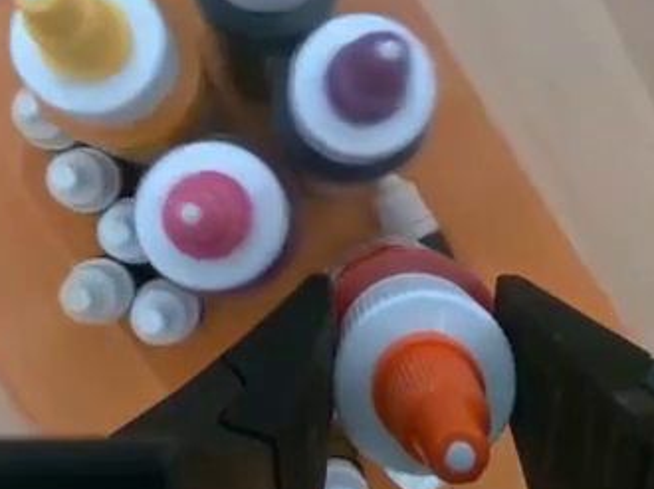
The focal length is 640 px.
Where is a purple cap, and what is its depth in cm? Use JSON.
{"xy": [369, 68], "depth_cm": 11.2}
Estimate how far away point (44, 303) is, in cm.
19.9
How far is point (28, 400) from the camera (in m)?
0.198
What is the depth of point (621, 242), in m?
0.231
